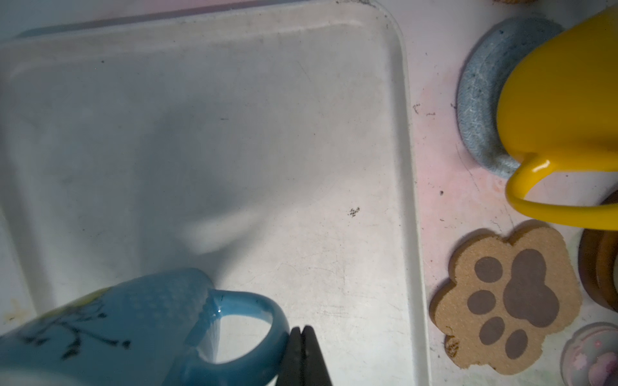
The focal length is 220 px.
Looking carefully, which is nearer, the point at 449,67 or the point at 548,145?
the point at 548,145

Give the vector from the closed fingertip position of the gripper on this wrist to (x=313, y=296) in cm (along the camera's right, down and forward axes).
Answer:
(1.0, 1.1, 7.5)

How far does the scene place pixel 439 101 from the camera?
16.0 centimetres

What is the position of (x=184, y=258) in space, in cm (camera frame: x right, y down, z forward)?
(-8.5, 3.2, 15.8)

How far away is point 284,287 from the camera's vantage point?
0.545 ft

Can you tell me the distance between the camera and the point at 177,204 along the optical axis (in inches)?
6.05

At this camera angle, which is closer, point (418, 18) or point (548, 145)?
point (548, 145)

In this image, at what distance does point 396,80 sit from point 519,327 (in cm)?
21.4

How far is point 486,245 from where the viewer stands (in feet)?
0.557

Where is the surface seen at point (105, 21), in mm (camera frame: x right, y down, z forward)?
(-126, -114, 140)

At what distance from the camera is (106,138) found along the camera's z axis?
5.73 inches

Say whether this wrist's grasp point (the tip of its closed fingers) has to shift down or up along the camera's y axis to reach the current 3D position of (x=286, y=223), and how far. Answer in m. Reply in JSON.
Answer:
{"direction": "up", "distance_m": 0.042}

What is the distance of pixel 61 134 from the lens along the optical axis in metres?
0.143

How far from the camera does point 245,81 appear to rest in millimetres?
147

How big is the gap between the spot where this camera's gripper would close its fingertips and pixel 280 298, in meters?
0.076

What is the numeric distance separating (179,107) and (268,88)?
0.200ft

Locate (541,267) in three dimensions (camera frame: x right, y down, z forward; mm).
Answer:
(196, 43, 176)

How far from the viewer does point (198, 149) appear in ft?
0.493

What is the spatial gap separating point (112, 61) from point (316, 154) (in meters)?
0.144

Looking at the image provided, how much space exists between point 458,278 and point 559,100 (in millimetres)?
120

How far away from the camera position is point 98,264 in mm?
155

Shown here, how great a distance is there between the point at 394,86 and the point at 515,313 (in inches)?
7.78

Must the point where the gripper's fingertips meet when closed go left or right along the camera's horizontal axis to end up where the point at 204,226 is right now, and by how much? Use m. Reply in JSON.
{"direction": "left", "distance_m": 0.069}

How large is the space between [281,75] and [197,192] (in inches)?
3.77
